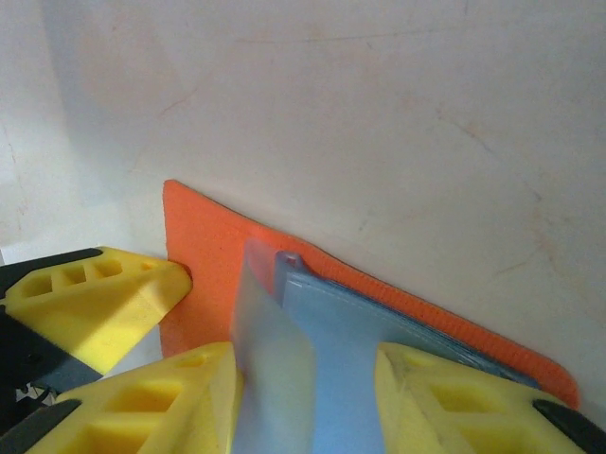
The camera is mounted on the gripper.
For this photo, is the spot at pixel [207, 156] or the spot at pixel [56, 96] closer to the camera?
The closer one is the spot at pixel [207, 156].

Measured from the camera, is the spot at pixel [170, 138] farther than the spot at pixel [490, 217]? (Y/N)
Y

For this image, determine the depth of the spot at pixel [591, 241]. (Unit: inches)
Around 2.5 inches.

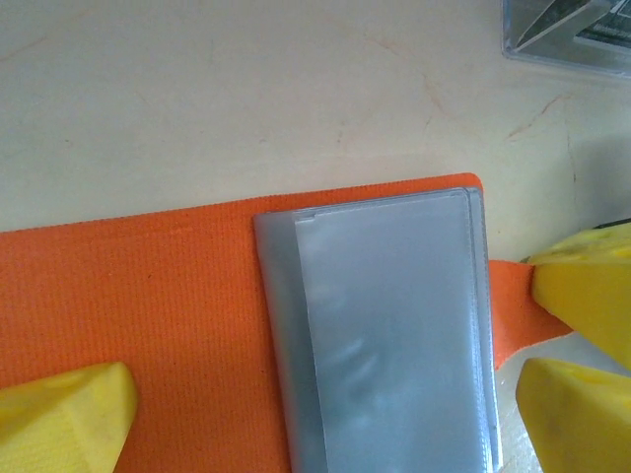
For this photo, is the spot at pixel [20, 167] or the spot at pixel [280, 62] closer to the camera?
The closer one is the spot at pixel [20, 167].

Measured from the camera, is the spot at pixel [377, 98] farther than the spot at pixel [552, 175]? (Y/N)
N

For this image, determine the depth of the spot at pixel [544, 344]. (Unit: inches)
Around 6.5 inches.

